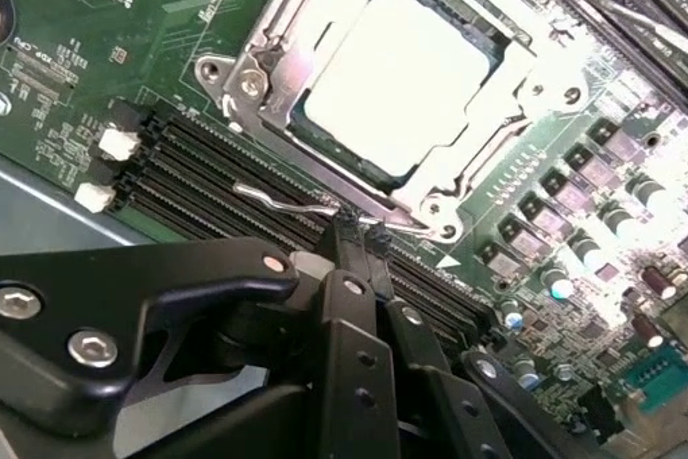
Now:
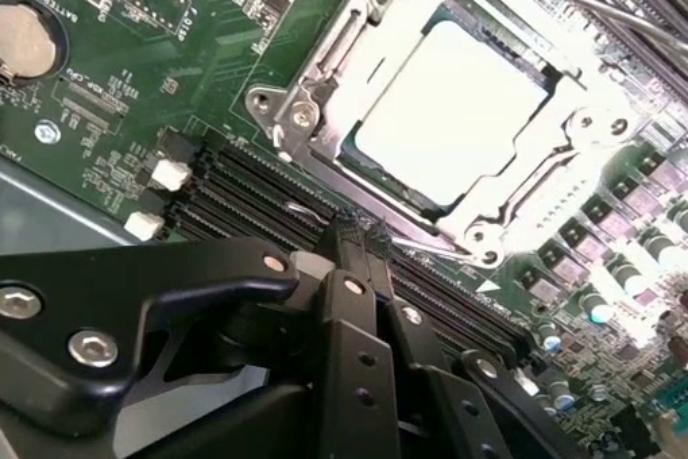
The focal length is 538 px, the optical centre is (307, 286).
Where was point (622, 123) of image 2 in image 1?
[575, 92]
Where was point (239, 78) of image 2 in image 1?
[187, 47]
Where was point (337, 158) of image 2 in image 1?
[288, 128]
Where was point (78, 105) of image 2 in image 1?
[27, 76]
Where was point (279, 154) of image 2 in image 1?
[230, 125]
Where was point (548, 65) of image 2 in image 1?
[497, 31]
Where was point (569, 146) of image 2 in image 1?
[522, 115]
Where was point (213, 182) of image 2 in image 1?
[165, 154]
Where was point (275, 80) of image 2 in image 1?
[224, 48]
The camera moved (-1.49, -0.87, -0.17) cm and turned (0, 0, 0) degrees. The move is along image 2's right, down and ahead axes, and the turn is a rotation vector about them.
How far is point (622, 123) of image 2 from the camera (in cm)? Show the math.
Same point in image 1: (575, 92)
Lens distortion: small
With the camera's turn undone = (575, 92) rotated by (0, 0, 0) degrees = (575, 92)
Parallax in x = 575 - 622 = -47 px
Pixels from centre = 575 - 307 = 268 px
Depth = (focal length * move right - pixels from centre * move ahead) / parallax = (538 * (-1.49) - 268 * (-0.17)) / (-47) = (-801.62 - (-45.56)) / (-47) = -756.06 / (-47) = 16.1 cm
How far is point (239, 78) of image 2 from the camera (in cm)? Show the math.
Same point in image 1: (187, 47)
Lens distortion: small
With the camera's turn undone = (187, 47) rotated by (0, 0, 0) degrees = (187, 47)
Parallax in x = 187 - 239 = -52 px
Pixels from centre = 187 - 307 = -120 px
Depth = (focal length * move right - pixels from centre * move ahead) / parallax = (538 * (-1.49) - (-120) * (-0.17)) / (-52) = (-801.62 - 20.4) / (-52) = -822.02 / (-52) = 15.8 cm
